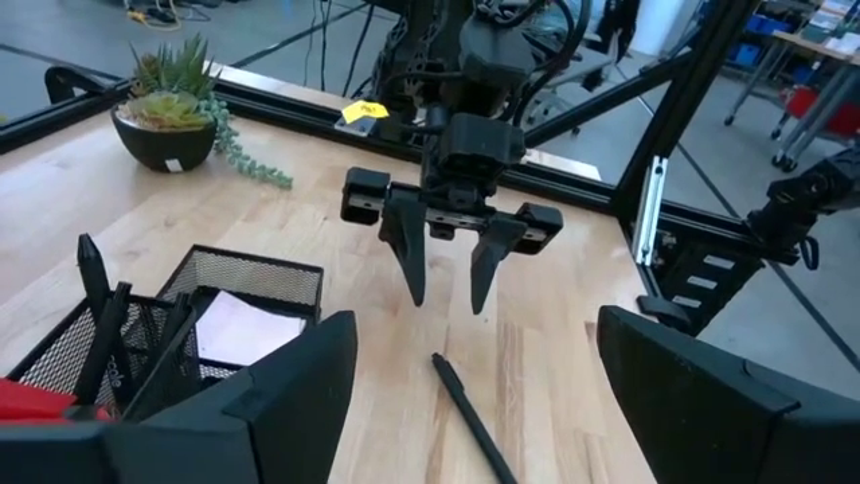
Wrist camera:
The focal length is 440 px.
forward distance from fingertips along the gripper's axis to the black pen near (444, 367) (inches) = 7.7
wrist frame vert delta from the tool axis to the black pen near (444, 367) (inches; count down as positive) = +6.0
